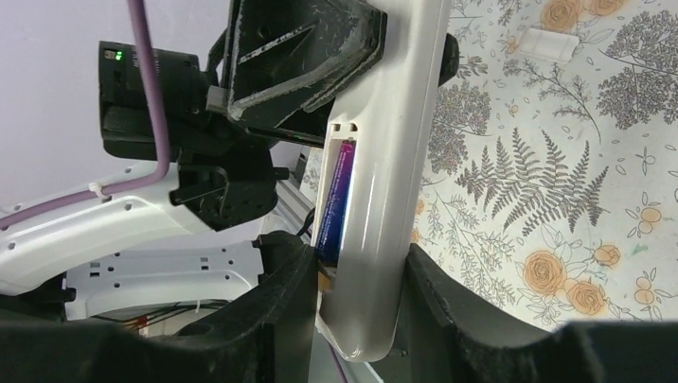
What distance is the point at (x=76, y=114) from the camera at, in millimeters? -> 633
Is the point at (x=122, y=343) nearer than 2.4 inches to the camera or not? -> yes
